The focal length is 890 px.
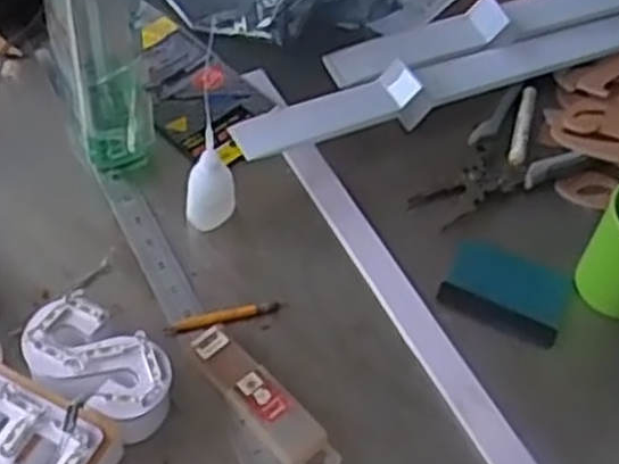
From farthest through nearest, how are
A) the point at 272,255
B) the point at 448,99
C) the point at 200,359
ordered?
the point at 448,99, the point at 272,255, the point at 200,359

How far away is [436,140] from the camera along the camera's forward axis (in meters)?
0.857

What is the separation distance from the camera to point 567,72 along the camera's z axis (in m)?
0.935

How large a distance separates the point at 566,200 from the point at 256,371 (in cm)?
33.8

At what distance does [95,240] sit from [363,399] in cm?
26.3

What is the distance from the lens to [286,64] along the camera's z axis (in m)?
0.856

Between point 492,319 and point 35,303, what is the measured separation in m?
0.367

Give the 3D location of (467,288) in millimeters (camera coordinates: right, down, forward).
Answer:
(131, 47, 746)

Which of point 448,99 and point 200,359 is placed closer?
point 200,359

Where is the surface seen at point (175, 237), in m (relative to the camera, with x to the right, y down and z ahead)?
(-0.115, 0.004, 0.762)

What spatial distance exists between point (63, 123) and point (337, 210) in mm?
268

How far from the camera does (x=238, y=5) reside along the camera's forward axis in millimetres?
881

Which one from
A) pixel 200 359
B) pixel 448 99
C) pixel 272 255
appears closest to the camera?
pixel 200 359

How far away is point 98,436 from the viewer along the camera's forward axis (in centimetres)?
59.4

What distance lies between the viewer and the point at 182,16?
0.900m

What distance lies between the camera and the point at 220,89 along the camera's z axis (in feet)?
2.846

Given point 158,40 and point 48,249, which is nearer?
point 48,249

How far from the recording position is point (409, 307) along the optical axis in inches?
28.74

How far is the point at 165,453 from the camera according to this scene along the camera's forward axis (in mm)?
635

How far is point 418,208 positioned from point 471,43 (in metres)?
0.196

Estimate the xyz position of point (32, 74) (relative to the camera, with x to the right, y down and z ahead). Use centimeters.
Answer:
(-26.8, -15.3, 85.6)

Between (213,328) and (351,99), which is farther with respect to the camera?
(351,99)

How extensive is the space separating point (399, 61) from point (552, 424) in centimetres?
35.8
